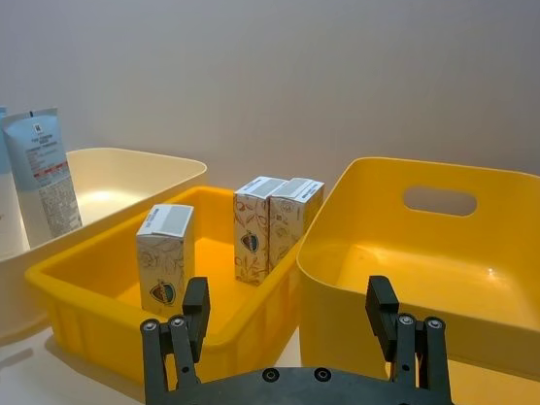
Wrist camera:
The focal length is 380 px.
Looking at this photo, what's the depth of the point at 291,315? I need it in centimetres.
33.3 cm
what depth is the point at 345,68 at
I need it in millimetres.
457 mm
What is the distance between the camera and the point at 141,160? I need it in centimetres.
60.1 cm
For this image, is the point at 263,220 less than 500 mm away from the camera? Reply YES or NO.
YES
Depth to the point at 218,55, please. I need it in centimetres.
51.2 cm
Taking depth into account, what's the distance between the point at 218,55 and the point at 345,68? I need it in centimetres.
17.2 cm
